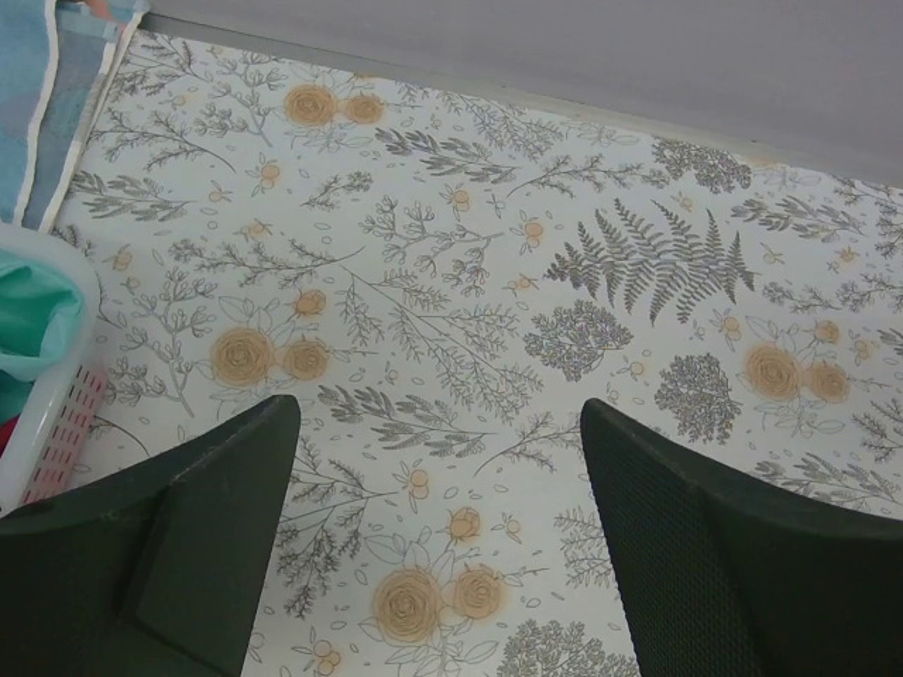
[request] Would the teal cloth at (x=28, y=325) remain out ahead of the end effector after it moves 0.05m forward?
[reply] Yes.
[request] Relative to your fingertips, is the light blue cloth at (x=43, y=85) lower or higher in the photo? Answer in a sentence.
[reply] In the photo, the light blue cloth at (x=43, y=85) appears higher than the fingertips.
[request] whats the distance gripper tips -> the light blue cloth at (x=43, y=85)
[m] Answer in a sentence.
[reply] Measured from the fingertips, the light blue cloth at (x=43, y=85) is 0.416m away.
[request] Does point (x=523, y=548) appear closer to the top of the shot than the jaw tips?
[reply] No.
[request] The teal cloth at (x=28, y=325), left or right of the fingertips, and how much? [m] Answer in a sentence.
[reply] Seen from the wrist camera, the teal cloth at (x=28, y=325) is offset from the fingertips by 0.182m left.
